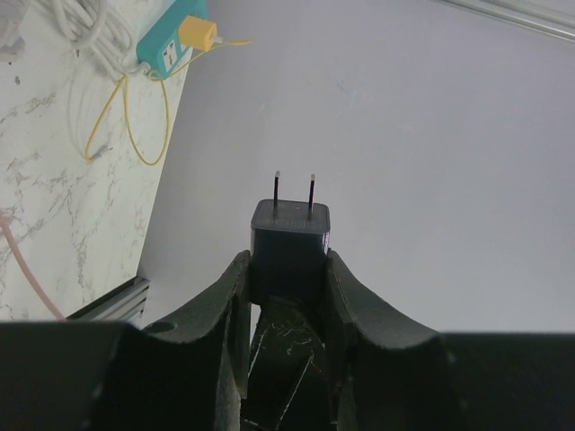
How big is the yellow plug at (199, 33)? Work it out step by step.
Real size ≈ 5.3 cm
Edge pixels: (179, 27), (216, 39)
Size in the image = √((216 − 179)² + (39 − 27)²) = 39 px
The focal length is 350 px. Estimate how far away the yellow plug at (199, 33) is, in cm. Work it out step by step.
Depth = focal length × real size / size in the image = 350 × 5.3 / 39 = 47.6 cm
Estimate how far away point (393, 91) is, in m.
0.680
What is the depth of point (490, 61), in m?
0.658
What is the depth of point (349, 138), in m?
0.700
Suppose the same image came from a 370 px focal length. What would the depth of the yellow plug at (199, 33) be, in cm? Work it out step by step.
Depth = focal length × real size / size in the image = 370 × 5.3 / 39 = 50.3 cm
